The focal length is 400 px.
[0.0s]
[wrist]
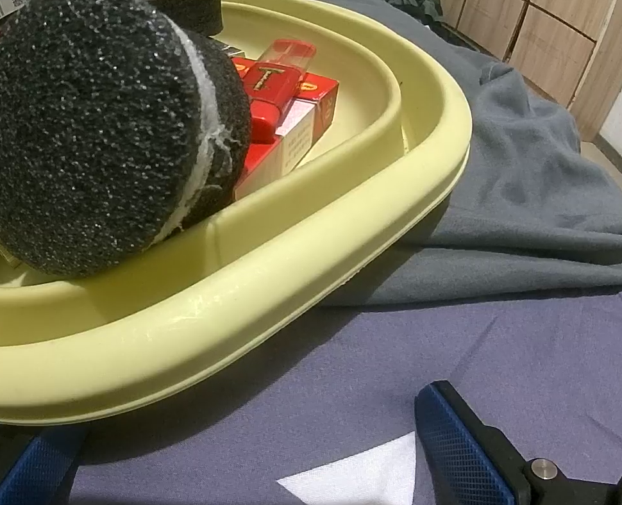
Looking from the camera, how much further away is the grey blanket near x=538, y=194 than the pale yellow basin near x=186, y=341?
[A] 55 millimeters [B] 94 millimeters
[B]
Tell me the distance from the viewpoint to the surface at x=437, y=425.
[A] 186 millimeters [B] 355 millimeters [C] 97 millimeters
[C]
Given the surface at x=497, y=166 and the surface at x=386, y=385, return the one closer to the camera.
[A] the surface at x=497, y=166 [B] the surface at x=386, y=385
[B]
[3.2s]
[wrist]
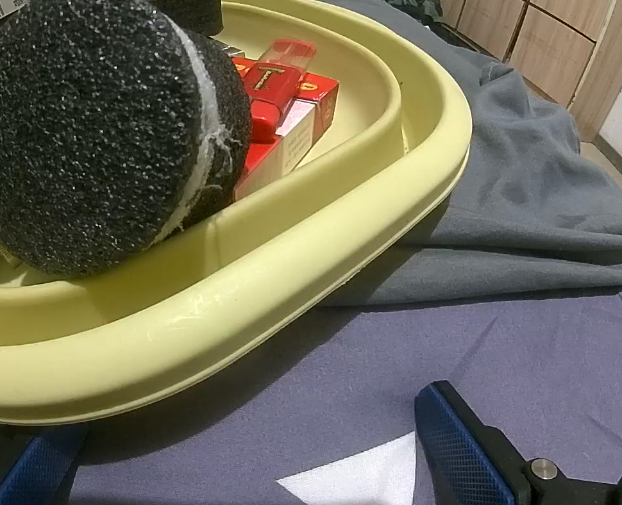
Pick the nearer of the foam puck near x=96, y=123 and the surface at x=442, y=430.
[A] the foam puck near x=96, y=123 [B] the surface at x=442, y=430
[A]
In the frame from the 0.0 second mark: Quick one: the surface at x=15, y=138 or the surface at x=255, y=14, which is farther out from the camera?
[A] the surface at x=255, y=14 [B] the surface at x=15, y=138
[A]
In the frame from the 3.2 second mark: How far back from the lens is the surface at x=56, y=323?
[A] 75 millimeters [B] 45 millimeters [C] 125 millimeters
[A]
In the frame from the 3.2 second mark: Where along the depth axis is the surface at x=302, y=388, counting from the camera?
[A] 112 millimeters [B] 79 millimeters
[A]
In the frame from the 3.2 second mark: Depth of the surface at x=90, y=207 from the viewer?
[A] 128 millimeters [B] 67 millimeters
[B]
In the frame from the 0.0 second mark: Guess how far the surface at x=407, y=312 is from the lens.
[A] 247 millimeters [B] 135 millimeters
[B]
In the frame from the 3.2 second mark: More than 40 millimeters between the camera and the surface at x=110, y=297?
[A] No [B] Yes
[B]
